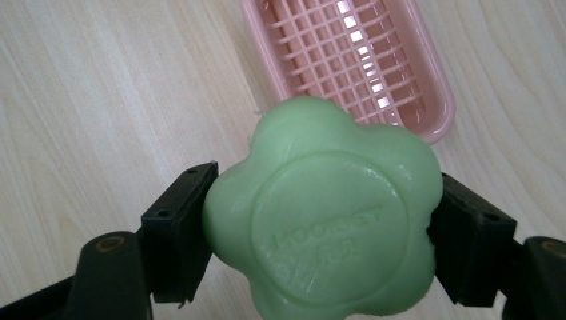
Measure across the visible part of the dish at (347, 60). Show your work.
Actual size ≈ 9.0 cm
Edge pixels: (268, 72), (442, 72)
Apparent size = 442 - 268 = 174 px
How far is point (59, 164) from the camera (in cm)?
18.4
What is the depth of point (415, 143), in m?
0.070
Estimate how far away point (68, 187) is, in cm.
18.4
